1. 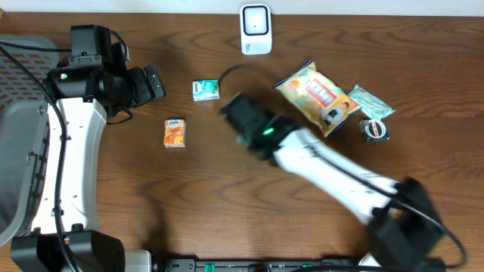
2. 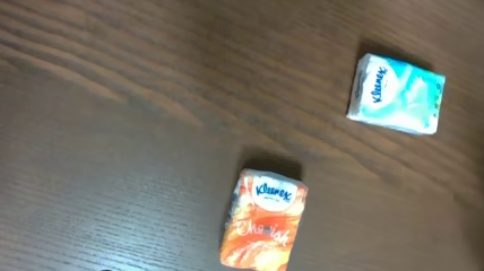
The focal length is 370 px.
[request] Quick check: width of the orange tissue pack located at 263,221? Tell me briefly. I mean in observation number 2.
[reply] Just about 5.5 cm.
